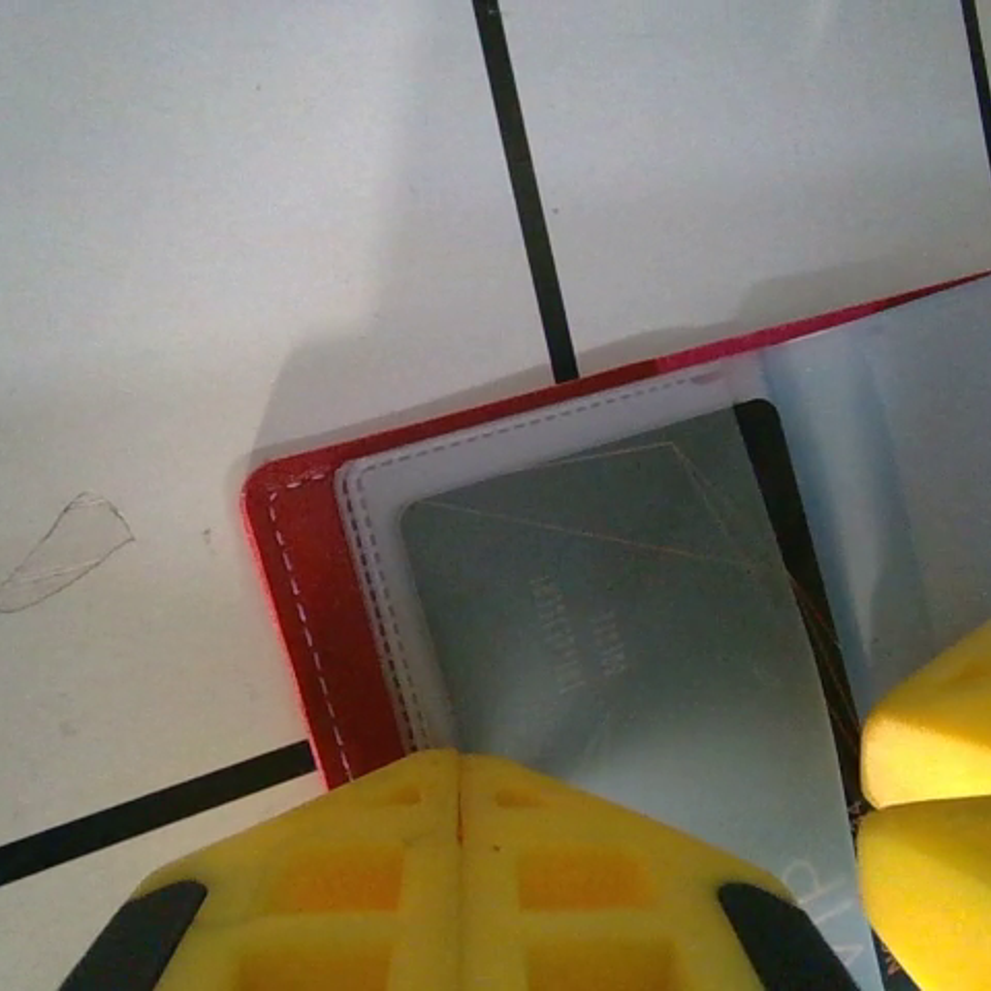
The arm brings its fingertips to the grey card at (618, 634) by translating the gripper 21 mm to the right, 13 mm up and 14 mm forward.
